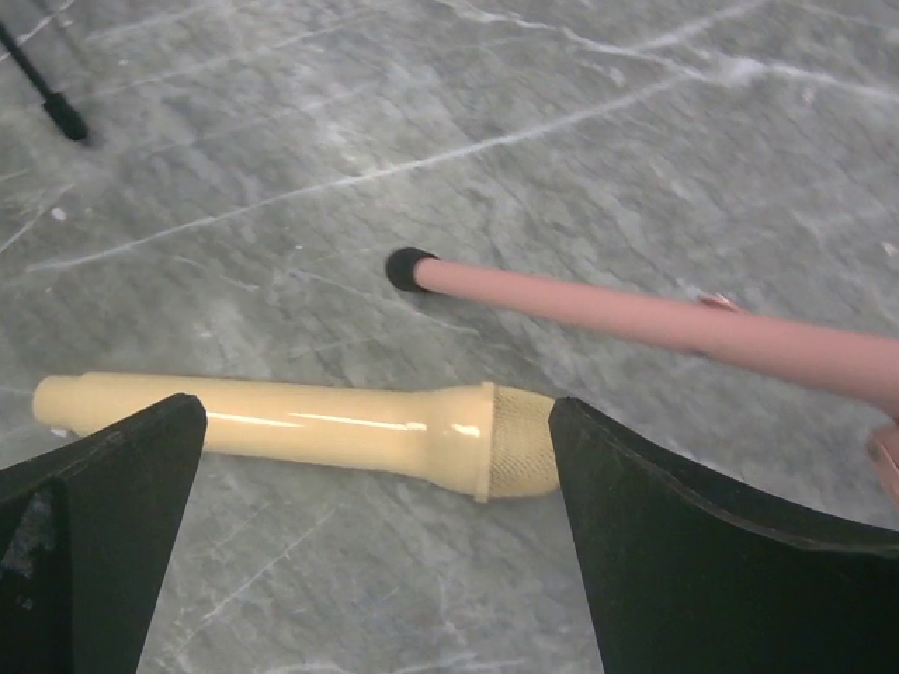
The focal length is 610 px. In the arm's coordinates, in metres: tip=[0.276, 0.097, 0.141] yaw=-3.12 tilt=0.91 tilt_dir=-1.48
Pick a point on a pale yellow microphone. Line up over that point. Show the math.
Pale yellow microphone: at (461, 435)
Where the gripper would land: (409, 388)
Offset right in the image ~ 0.022 m
Offset up in the image ~ -0.017 m
Image right, in the arm's axes = (cos(yaw), sin(yaw)) = (cos(-3.12), sin(-3.12)) = (-1.000, -0.022)
Image up, in the arm's axes = (-sin(yaw), cos(yaw)) = (0.022, -1.000)
Move = offset right * image right + offset up * image up = 0.022 * (-1.000, -0.022) + (-0.017) * (0.022, -1.000) = (-0.022, 0.017) m
New position = tip + move = (0.276, 0.097) + (-0.022, 0.017) = (0.254, 0.114) m
Length of the move = sqrt((-0.022)**2 + 0.017**2) = 0.028 m
Lined up to begin with (within 0.02 m)? 0.028 >= 0.02, so no
